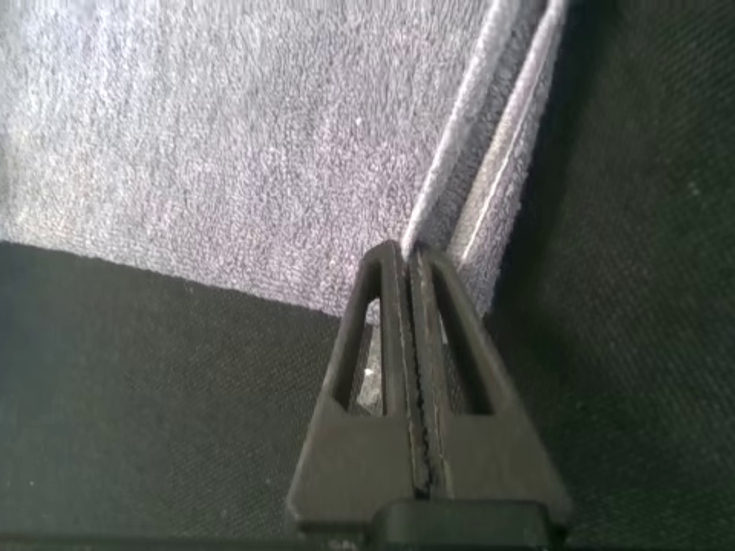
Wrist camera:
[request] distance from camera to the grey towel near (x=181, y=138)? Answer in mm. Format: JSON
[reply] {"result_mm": 185}
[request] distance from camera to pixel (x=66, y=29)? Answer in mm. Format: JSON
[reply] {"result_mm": 220}
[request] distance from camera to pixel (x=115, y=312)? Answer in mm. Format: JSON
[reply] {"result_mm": 209}
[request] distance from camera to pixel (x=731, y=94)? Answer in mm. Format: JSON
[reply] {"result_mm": 112}
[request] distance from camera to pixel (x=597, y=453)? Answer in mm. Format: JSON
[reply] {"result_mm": 124}
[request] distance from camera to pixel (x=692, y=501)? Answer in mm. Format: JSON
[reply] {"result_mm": 115}
